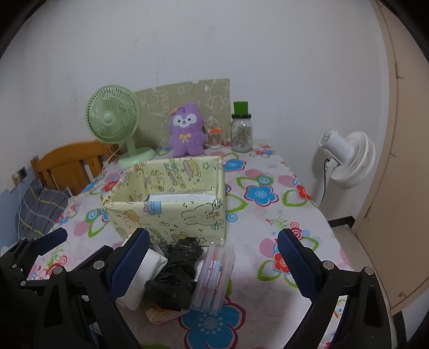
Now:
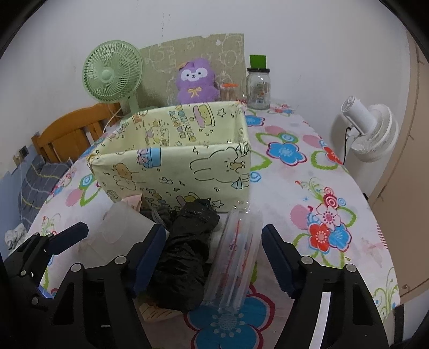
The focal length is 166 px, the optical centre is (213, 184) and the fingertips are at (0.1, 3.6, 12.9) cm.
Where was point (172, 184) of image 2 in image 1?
[169, 226]
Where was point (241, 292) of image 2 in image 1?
[217, 299]
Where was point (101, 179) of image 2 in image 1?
[113, 219]
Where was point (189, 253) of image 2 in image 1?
[182, 273]
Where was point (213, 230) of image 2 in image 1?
[198, 259]
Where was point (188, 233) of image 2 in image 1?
[181, 259]
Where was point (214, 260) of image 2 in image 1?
[199, 278]
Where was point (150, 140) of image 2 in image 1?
[148, 185]
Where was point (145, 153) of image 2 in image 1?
[150, 205]
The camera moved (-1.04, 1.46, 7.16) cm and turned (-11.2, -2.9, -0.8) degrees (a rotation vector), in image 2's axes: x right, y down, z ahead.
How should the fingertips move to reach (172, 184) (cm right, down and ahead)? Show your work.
In image 1: (169, 226)
Lens distortion: small
Without the rotation = (169, 226) rotated by (11.2, 2.9, 0.8) degrees = (179, 192)
Disparity in y = 192 − 184 = 8 px, too small to triangulate
Depth ≈ 17.3 cm
Right of the camera = (x − centre x) × depth ÷ focal length = (172 − 213) × 17.3 ÷ 166 = -4.3 cm
Down from the camera = (y − centre y) × depth ÷ focal length = (184 − 184) × 17.3 ÷ 166 = 0.0 cm
From the fingertips = (right, down, depth) − fingertips = (-4.3, 0.0, 17.3) − (0.1, 3.6, 12.9) = (-4.4, -3.6, 4.4) cm
Is that point where the fingertips would close? no
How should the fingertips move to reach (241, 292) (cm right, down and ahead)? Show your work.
In image 1: (217, 299)
Lens distortion: too large to triangulate
Depth ≈ 11.3 cm
Right of the camera ≈ 2.3 cm
Down from the camera ≈ 8.9 cm
From the fingertips = (right, down, depth) − fingertips = (2.3, 8.9, 11.3) − (0.1, 3.6, 12.9) = (2.2, 5.3, -1.6) cm
Is that point where the fingertips would close? no
